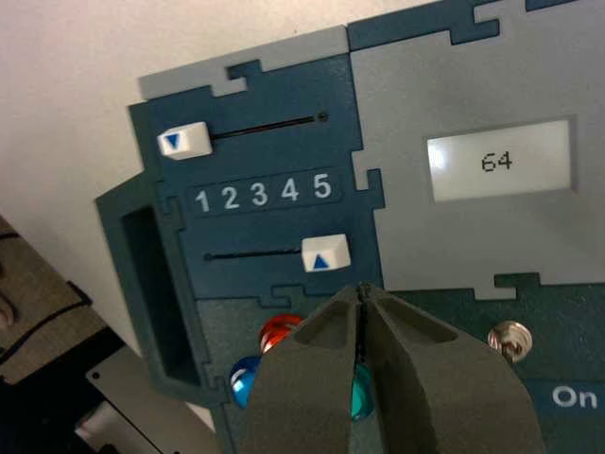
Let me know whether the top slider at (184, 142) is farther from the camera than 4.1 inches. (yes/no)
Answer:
Yes.
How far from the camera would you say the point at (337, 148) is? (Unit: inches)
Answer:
6.5 inches.
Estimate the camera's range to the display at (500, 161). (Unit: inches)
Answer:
5.7 inches.
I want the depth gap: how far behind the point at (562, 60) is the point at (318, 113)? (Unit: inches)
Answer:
1.4 inches.
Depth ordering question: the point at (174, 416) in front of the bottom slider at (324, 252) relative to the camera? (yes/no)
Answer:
No.
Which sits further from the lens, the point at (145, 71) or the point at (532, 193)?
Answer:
The point at (145, 71).
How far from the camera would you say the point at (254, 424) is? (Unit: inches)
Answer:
2.8 inches.
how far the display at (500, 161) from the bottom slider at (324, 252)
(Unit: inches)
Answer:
3.0 inches.
